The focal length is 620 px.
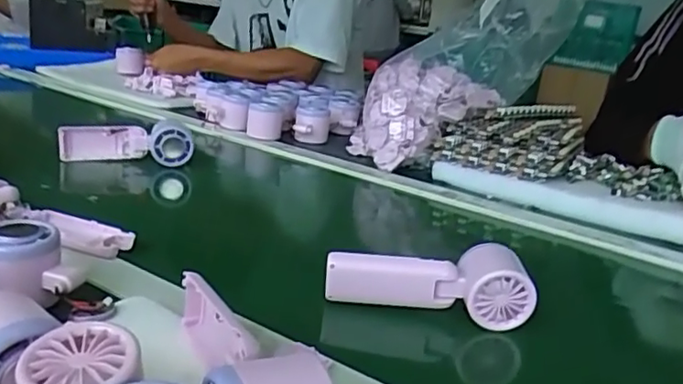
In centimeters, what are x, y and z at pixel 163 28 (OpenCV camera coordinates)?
(-41.5, -38.1, 144.7)

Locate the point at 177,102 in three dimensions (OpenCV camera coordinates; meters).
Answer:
(-0.293, -0.159, 1.104)

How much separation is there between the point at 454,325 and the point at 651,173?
42.5cm

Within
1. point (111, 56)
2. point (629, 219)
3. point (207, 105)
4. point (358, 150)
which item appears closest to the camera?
point (629, 219)

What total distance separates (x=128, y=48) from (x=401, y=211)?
0.745 m

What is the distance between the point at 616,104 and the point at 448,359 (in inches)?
27.04

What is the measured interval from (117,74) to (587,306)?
3.204ft

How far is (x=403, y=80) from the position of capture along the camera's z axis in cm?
86.5

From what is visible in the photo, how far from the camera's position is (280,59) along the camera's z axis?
127.0 cm

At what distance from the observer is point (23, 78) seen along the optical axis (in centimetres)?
119.1

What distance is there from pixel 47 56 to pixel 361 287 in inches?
44.12

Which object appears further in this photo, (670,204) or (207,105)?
(207,105)

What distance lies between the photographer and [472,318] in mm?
496

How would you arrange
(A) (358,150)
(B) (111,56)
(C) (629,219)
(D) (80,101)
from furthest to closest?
1. (B) (111,56)
2. (D) (80,101)
3. (A) (358,150)
4. (C) (629,219)

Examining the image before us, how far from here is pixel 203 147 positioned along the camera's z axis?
3.329ft

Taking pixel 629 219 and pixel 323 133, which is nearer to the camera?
pixel 629 219

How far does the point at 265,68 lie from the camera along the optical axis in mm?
1268

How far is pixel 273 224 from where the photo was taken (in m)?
1.131

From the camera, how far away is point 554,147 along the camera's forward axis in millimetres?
829

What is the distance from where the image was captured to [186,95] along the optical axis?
1119mm

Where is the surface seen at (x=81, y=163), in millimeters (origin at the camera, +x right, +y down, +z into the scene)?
(-328, -36, 781)

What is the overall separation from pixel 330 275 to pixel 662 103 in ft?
2.563
